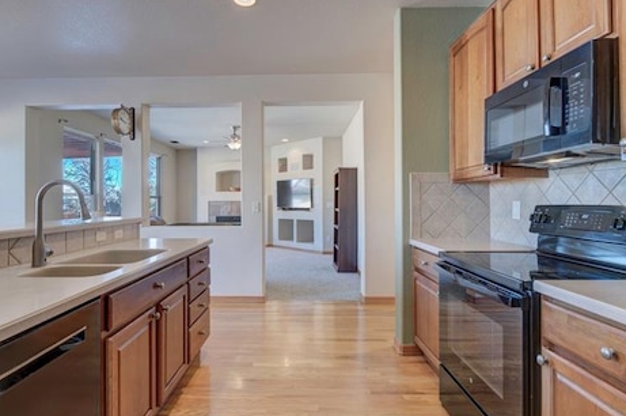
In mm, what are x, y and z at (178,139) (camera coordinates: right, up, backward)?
(-3105, 1581, -7661)

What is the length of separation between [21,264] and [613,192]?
2842 millimetres

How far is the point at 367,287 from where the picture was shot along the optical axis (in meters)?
3.96

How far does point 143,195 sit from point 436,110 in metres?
3.40

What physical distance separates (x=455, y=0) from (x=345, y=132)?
4.53 m

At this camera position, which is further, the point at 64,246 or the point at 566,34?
the point at 64,246

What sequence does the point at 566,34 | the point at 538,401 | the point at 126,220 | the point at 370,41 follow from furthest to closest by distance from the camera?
the point at 370,41
the point at 126,220
the point at 566,34
the point at 538,401

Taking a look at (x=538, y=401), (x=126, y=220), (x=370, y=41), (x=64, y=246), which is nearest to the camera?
(x=538, y=401)

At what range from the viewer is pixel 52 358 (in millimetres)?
1021

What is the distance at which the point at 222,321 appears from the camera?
11.2 feet

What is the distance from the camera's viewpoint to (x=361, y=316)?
3596mm

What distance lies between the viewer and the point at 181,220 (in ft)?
30.1

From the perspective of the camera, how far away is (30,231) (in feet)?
5.23

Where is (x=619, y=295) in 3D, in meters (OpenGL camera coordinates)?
(0.92, -0.26, -1.10)

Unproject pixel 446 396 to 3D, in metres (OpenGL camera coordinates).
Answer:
(0.73, -1.04, -1.97)

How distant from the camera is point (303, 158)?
27.0 feet

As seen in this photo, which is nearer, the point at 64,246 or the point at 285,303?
the point at 64,246

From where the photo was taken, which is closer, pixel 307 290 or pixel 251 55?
pixel 251 55

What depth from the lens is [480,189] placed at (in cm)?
273

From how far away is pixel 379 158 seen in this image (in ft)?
13.1

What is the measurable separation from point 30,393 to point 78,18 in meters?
2.93

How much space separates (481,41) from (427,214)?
1.23 m

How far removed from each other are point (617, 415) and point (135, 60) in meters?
4.28
